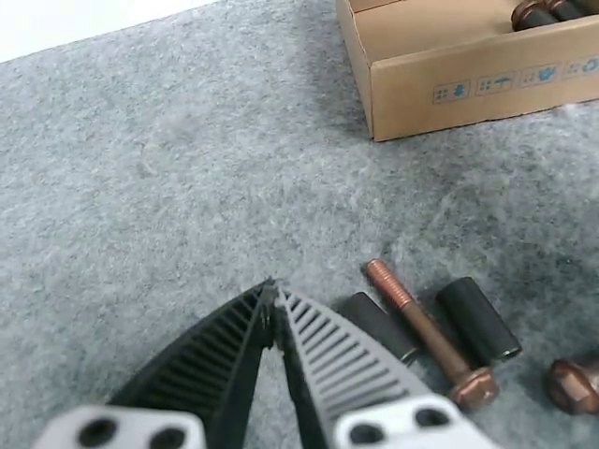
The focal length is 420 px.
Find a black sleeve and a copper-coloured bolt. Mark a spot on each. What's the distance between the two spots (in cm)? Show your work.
Black sleeve: at (378, 325), depth ≈ 17.2 cm
Copper-coloured bolt: at (426, 335), depth ≈ 17.1 cm
Gap in the image plane ≈ 1.9 cm
Depth gap = 17.2 - 17.1 = 0.1 cm
Straight-line distance = sqrt(gap in the image plane^2 + depth gap^2) = sqrt(1.9^2 + 0.1^2) = 1.9 cm
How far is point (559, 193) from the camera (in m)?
0.20
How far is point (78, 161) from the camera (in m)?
0.30
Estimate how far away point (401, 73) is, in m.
0.21
